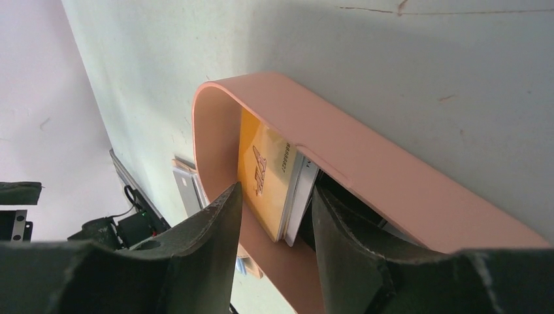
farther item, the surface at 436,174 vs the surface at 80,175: The surface at 80,175
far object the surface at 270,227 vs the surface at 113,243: The surface at 113,243
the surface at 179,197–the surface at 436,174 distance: 15 in
